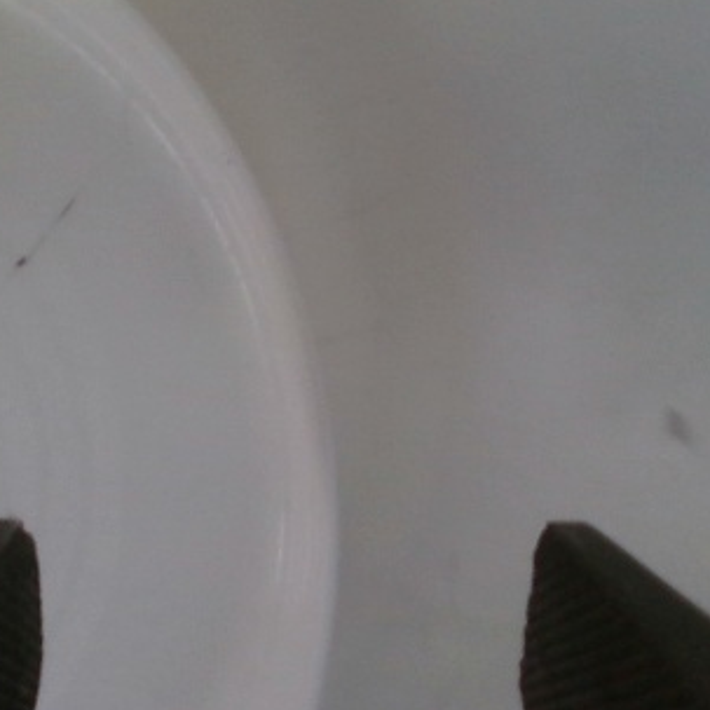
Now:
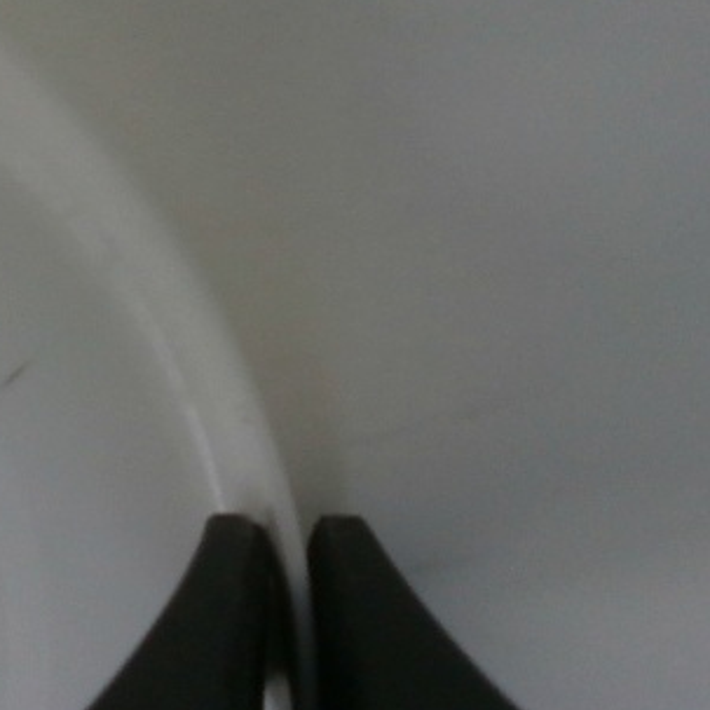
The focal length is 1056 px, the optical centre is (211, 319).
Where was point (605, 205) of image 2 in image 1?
[468, 48]
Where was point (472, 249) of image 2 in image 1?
[371, 89]
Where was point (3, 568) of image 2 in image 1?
[23, 358]
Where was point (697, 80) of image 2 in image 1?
out of view
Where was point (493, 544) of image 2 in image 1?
[394, 320]
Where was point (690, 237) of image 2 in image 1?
[532, 69]
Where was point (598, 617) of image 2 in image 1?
[476, 374]
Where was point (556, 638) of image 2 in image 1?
[445, 393]
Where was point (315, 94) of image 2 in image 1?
out of view
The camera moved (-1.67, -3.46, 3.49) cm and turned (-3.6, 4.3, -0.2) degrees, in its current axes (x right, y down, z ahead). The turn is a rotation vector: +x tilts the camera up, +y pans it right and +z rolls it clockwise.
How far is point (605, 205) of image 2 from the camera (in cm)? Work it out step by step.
Same point in image 1: (468, 48)
Lens distortion: small
Without the rotation = (468, 48) rotated by (3.6, -4.3, 0.2) degrees = (390, -18)
Shift in y = -18 - 205 = -223 px
Pixels from centre = -18 - 319 = -337 px
Depth = (focal length * move down - pixels from centre * move ahead) / shift = (1056 * (-3.46) - (-337) * 3.49) / (-223) = (-3653.76 - (-1176.13)) / (-223) = -2477.63 / (-223) = 11.1 cm
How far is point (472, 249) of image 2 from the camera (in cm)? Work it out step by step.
Same point in image 1: (371, 89)
Lens distortion: small
Without the rotation = (371, 89) rotated by (3.6, -4.3, 0.2) degrees = (293, 21)
Shift in y = 21 - 249 = -228 px
Pixels from centre = 21 - 319 = -298 px
Depth = (focal length * move down - pixels from centre * move ahead) / shift = (1056 * (-3.46) - (-298) * 3.49) / (-228) = (-3653.76 - (-1040.02)) / (-228) = -2613.74 / (-228) = 11.5 cm
